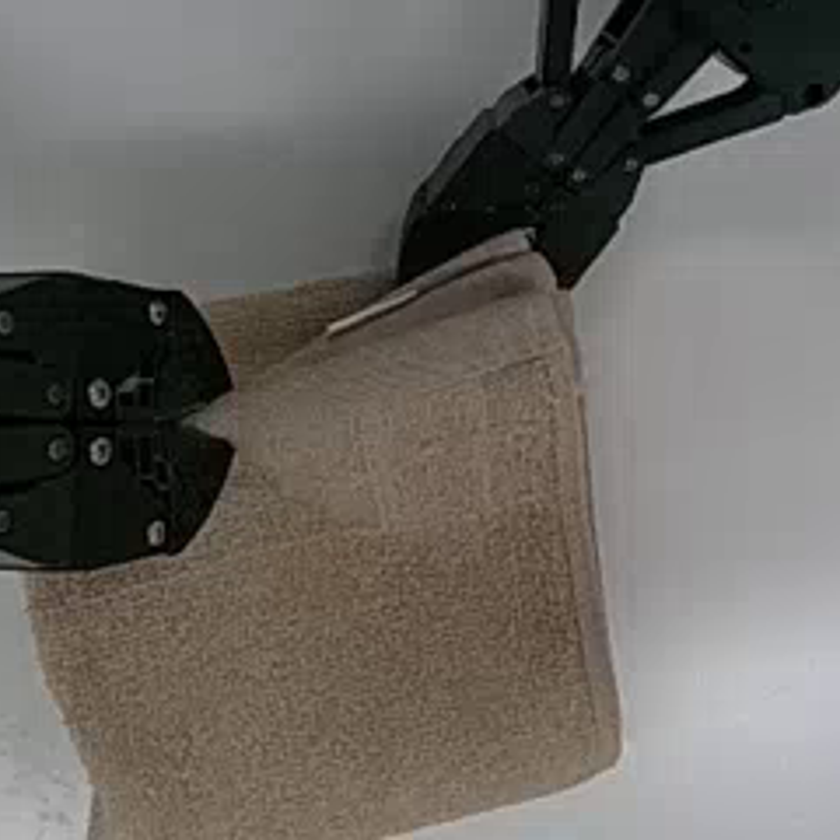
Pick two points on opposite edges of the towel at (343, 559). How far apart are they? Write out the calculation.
True size ≈ 16.4 cm
Edges: (37, 629), (590, 504)
Apparent size = √((590 − 37)² + (629 − 504)²) = 567 px
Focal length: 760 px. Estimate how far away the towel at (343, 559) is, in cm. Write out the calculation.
Distance from the camera = focal length × true size ÷ apparent size = 760 × 16.4 ÷ 567 = 22.0 cm
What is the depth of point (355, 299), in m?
0.259
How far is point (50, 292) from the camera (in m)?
0.148
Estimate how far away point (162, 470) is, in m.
0.177
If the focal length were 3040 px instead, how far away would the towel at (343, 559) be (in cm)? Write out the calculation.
Distance from the camera = focal length × true size ÷ apparent size = 3040 × 16.4 ÷ 567 = 87.9 cm
